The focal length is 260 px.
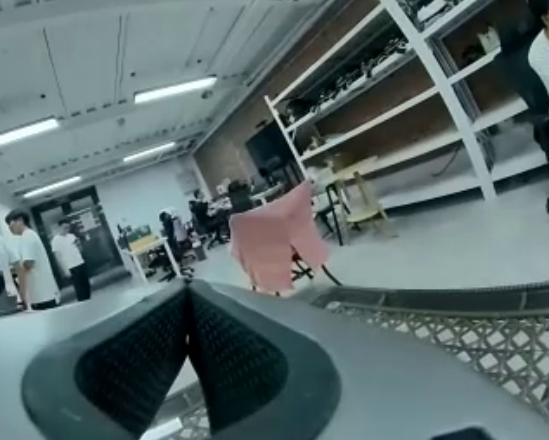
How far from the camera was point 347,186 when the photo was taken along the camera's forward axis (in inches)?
151.72

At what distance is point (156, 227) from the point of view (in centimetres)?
456.0

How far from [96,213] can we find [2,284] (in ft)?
16.51

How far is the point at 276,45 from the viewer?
3.70 m

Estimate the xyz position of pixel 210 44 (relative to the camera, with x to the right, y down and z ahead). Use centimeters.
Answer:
(-73.9, -231.7, 289.3)

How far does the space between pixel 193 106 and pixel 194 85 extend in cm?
145.3

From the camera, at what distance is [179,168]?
4896 millimetres

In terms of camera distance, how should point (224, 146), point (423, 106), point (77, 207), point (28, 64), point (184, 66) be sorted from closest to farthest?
point (28, 64) < point (423, 106) < point (184, 66) < point (77, 207) < point (224, 146)

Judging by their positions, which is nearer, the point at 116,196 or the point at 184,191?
the point at 116,196

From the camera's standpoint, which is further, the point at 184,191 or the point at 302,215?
the point at 184,191

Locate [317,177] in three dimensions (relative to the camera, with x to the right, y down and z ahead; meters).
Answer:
(0.544, -0.509, 3.328)

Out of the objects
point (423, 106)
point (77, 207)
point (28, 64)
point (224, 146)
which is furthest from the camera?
point (224, 146)

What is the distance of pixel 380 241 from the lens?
8.563 ft

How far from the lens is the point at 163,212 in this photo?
13.808 feet

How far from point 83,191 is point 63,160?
73.4 cm

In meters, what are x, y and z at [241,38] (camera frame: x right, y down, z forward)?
(-0.330, -2.516, 3.122)

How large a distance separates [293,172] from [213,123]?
1.99 m

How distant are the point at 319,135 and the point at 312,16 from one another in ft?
5.45

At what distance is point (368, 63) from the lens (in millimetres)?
2352

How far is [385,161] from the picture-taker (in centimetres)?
279.9

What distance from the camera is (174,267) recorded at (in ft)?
12.20

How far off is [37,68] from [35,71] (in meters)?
0.06

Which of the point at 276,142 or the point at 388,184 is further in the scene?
the point at 276,142
